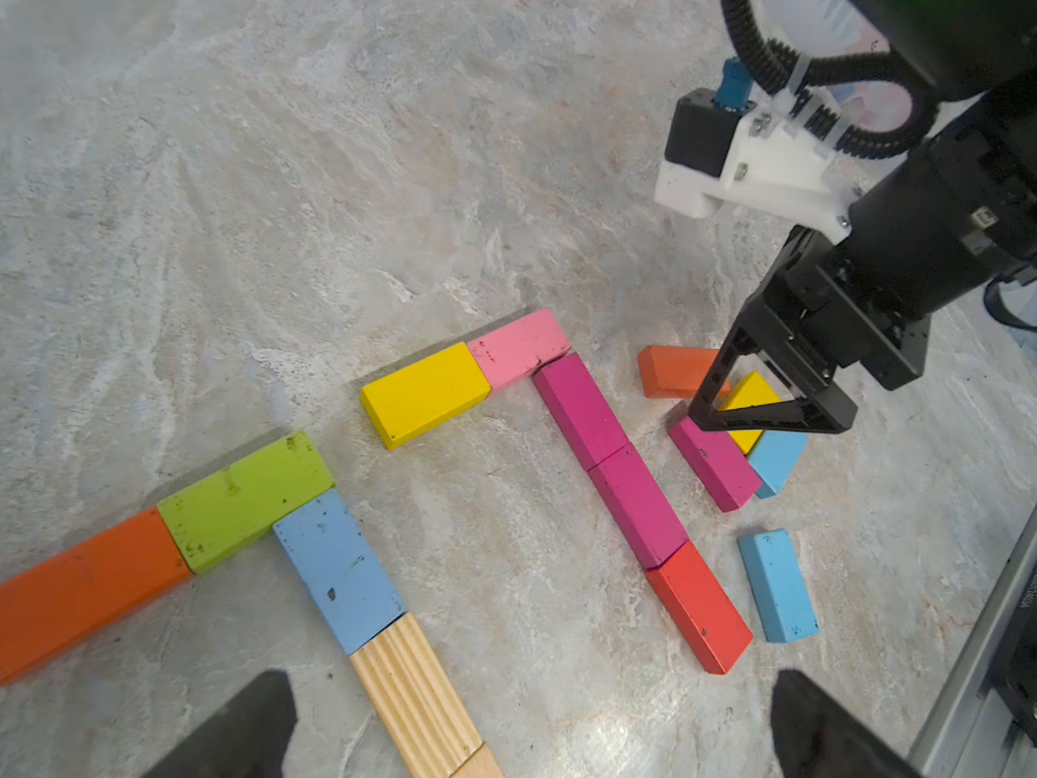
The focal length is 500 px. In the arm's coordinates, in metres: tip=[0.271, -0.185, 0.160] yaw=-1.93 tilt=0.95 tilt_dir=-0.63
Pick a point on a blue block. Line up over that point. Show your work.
Blue block: pixel (332, 557)
Going straight down, the gripper lands at: (425, 668)
Gap right in the picture ≈ -0.041 m
Gap up in the picture ≈ 0.039 m
Picture right, in the arm's axes = (cos(yaw), sin(yaw)) = (cos(-1.93), sin(-1.93)) = (-0.352, -0.936)
Picture up, in the arm's axes = (-sin(yaw), cos(yaw)) = (0.936, -0.352)
Move = gap right · picture right + gap up · picture up = -0.041 · (-0.352, -0.936) + 0.039 · (0.936, -0.352) = (0.051, 0.025) m
Goal = tip + move = (0.271, -0.185) + (0.051, 0.025) = (0.322, -0.160) m
Length of the move = √(0.051² + 0.025²) = 0.057 m
Lined up already (within 0.02 m)? 0.057 ≥ 0.02, so no
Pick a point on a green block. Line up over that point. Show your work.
Green block: pixel (223, 513)
Going straight down, the gripper lands at: (425, 668)
Gap right in the picture ≈ -0.084 m
Gap up in the picture ≈ 0.053 m
Picture right, in the arm's axes = (cos(yaw), sin(yaw)) = (cos(-1.93), sin(-1.93)) = (-0.352, -0.936)
Picture up, in the arm's axes = (-sin(yaw), cos(yaw)) = (0.936, -0.352)
Move = gap right · picture right + gap up · picture up = -0.084 · (-0.352, -0.936) + 0.053 · (0.936, -0.352) = (0.079, 0.060) m
Goal = tip + move = (0.271, -0.185) + (0.079, 0.060) = (0.350, -0.125) m
Length of the move = √(0.079² + 0.060²) = 0.099 m
Lined up already (within 0.02 m)? 0.099 ≥ 0.02, so no
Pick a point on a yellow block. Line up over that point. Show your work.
Yellow block: pixel (422, 394)
Going straight down, the gripper lands at: (425, 668)
Gap right in the picture ≈ -0.012 m
Gap up in the picture ≈ 0.113 m
Picture right, in the arm's axes = (cos(yaw), sin(yaw)) = (cos(-1.93), sin(-1.93)) = (-0.352, -0.936)
Picture up, in the arm's axes = (-sin(yaw), cos(yaw)) = (0.936, -0.352)
Move = gap right · picture right + gap up · picture up = -0.012 · (-0.352, -0.936) + 0.113 · (0.936, -0.352) = (0.110, -0.029) m
Goal = tip + move = (0.271, -0.185) + (0.110, -0.029) = (0.381, -0.214) m
Length of the move = √(0.110² + (-0.029)²) = 0.114 m
Lined up already (within 0.02 m)? 0.114 ≥ 0.02, so no
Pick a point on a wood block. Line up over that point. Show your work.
Wood block: pixel (33, 616)
Going straight down, the gripper lands at: (425, 668)
Gap right in the picture ≈ -0.133 m
Gap up in the picture ≈ 0.016 m
Picture right, in the arm's axes = (cos(yaw), sin(yaw)) = (cos(-1.93), sin(-1.93)) = (-0.352, -0.936)
Picture up, in the arm's axes = (-sin(yaw), cos(yaw)) = (0.936, -0.352)
Move = gap right · picture right + gap up · picture up = -0.133 · (-0.352, -0.936) + 0.016 · (0.936, -0.352) = (0.062, 0.119) m
Goal = tip + move = (0.271, -0.185) + (0.062, 0.119) = (0.333, -0.066) m
Length of the move = √(0.062² + 0.119²) = 0.134 m
Lined up already (within 0.02 m)? 0.134 ≥ 0.02, so no
